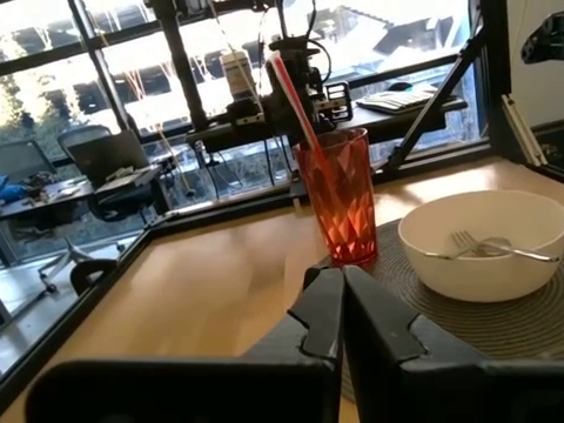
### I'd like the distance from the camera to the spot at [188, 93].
4ft

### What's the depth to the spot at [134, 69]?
11ft

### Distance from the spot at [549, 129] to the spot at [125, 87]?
11ft

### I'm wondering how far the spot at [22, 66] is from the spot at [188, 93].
9ft

